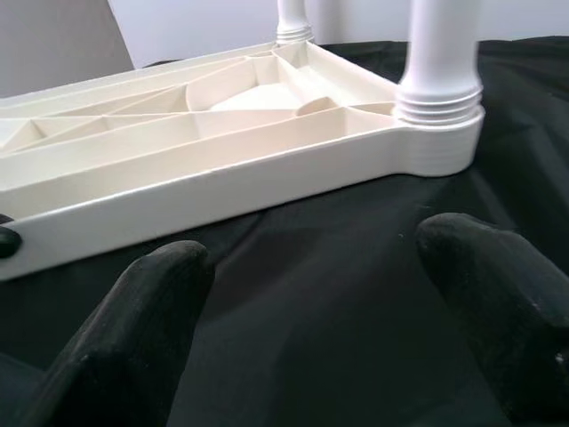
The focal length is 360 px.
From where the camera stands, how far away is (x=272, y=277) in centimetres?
17.9

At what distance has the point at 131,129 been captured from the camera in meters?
0.272

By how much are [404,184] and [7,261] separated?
0.770 feet

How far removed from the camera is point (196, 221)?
0.693 feet

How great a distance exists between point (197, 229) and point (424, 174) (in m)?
0.144

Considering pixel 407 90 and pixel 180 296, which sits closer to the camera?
pixel 180 296

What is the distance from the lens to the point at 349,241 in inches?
7.47

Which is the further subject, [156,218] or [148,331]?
[156,218]

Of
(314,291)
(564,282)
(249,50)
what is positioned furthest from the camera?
(249,50)

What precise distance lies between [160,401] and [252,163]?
143 millimetres

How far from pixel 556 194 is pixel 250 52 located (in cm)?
37.1

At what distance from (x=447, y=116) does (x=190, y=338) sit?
0.183 m

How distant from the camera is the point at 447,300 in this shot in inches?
3.59

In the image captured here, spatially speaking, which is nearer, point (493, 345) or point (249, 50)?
point (493, 345)

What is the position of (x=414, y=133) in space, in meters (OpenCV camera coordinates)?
(0.076, -0.044, 0.209)

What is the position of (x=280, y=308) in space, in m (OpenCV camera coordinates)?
(-0.002, 0.046, 0.163)

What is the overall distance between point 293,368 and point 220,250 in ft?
0.269

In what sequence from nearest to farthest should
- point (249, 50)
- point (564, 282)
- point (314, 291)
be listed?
point (564, 282) < point (314, 291) < point (249, 50)

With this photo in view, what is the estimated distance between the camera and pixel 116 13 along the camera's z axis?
2.319 ft

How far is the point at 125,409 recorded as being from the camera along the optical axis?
0.201 feet

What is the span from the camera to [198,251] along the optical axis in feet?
0.301

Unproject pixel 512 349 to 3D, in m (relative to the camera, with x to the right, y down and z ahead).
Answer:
(0.041, 0.026, 0.064)

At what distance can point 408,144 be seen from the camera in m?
0.214
